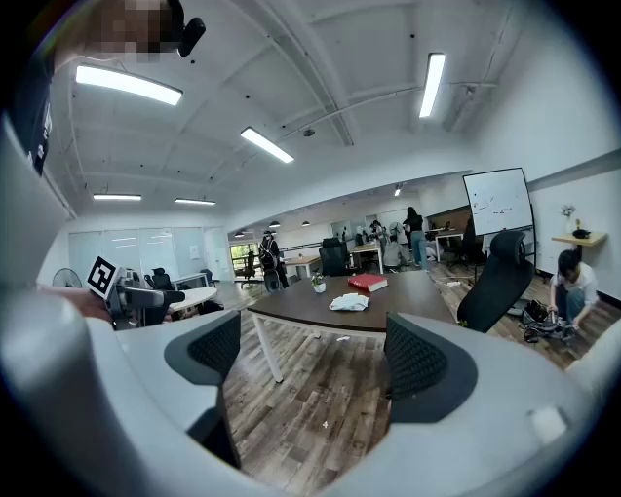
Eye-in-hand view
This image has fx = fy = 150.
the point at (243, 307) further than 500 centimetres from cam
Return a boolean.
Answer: False
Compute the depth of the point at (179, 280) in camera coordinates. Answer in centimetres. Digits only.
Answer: 342.9
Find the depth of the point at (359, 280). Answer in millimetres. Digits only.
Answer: 1099
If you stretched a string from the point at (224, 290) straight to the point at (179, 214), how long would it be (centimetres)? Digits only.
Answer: 316.2
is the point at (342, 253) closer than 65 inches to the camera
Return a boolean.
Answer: False
